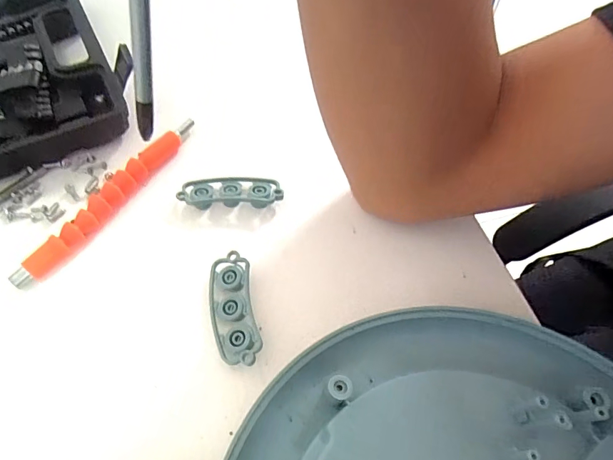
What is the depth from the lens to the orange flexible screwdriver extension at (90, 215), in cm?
28.6
